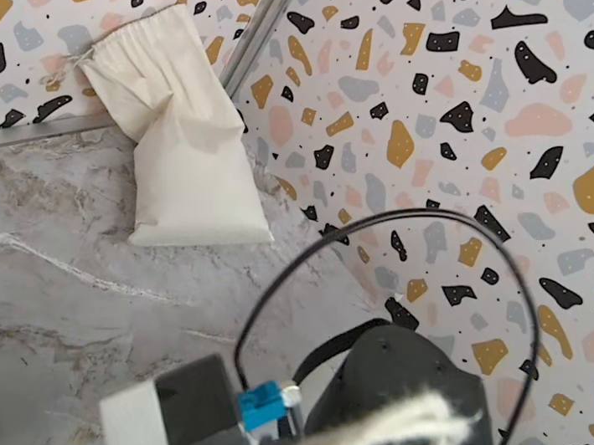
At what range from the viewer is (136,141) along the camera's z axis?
2.432 ft

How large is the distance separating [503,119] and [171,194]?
1.404ft

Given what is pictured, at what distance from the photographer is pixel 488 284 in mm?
805

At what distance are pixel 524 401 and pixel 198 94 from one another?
57.9 cm

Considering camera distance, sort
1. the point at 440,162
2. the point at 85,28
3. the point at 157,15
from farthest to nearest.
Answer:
the point at 440,162, the point at 157,15, the point at 85,28

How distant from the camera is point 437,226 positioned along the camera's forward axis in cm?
81.9

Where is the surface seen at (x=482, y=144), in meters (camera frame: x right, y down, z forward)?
(0.242, -0.099, 0.753)

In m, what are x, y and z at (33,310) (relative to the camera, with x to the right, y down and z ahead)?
(-0.252, 0.077, 0.529)

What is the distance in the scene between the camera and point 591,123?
680 millimetres

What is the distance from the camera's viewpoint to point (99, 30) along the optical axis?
653mm

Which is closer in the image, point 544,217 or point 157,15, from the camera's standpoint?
point 157,15

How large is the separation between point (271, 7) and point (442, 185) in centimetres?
35.7

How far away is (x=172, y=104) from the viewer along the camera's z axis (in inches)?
26.89

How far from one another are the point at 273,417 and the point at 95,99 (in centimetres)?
63.4

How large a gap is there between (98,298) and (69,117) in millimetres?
263

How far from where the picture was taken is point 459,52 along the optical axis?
2.409ft

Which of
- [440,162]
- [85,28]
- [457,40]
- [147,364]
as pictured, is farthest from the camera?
[440,162]

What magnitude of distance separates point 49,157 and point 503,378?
2.176ft

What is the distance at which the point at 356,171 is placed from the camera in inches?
33.96

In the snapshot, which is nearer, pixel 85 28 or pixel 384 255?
pixel 85 28

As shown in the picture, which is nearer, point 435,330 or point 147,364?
point 147,364

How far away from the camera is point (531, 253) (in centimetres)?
76.0

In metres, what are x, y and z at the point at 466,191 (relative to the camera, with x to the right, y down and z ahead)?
(0.226, -0.043, 0.783)
